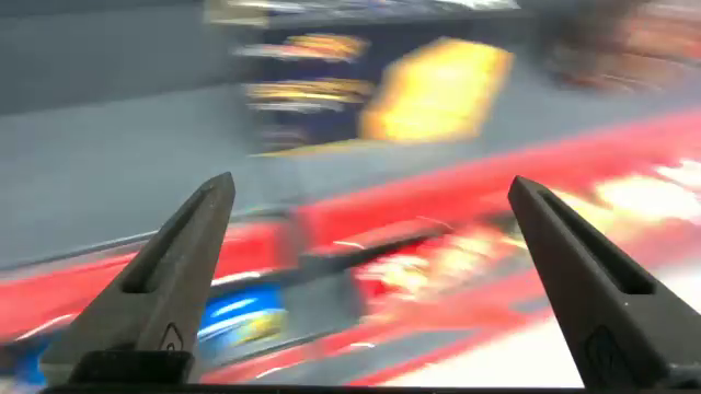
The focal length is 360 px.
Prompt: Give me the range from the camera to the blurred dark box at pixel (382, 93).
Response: 23.7 centimetres

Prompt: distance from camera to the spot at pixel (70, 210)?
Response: 23.1 centimetres

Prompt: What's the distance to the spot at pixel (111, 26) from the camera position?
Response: 33.8 centimetres

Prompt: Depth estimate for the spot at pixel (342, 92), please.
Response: 22.9 centimetres

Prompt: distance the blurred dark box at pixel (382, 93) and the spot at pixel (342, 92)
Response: 2.8 centimetres

